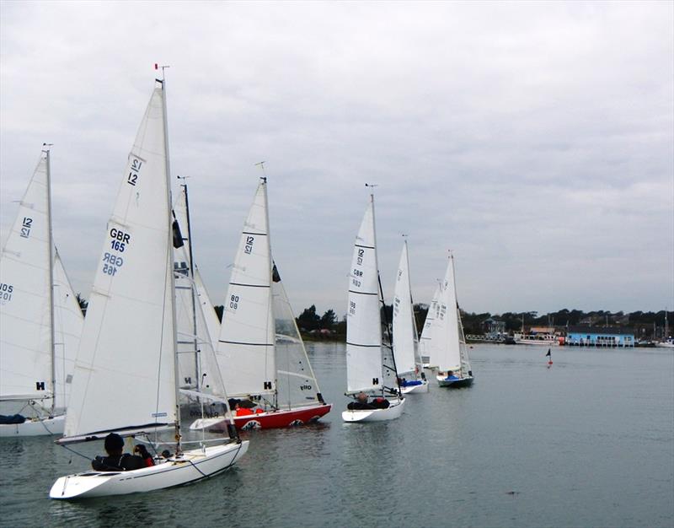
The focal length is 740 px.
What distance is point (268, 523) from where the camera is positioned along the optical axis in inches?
768

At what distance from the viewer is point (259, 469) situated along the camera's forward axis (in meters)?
25.4

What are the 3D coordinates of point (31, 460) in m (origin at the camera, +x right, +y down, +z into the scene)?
(-11.03, 7.07, 26.67)

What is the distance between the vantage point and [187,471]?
70.5 ft

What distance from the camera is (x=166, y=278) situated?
71.1 ft

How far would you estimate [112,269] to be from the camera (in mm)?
20953

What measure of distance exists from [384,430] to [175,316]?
15975 millimetres

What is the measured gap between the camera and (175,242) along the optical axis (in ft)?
71.3

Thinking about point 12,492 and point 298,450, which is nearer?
point 12,492

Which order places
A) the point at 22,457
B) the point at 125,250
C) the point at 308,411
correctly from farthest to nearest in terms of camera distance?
1. the point at 308,411
2. the point at 22,457
3. the point at 125,250

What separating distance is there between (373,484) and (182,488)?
20.5 ft

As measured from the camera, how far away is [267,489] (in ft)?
74.8

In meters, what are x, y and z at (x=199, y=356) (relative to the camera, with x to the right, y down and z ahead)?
(-6.12, 4.10, 32.81)

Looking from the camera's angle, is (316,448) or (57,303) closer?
(316,448)

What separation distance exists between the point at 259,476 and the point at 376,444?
798cm

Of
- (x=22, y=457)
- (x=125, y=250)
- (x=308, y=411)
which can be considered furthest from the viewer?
(x=308, y=411)

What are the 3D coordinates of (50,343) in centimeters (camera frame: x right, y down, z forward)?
(-1200, 333, 3091)

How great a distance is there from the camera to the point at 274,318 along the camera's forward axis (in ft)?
116

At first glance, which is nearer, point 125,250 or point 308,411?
point 125,250

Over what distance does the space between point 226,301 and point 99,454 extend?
10248 millimetres

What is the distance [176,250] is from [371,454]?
452 inches

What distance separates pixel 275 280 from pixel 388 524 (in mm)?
17620

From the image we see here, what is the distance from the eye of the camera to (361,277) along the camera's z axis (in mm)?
40062
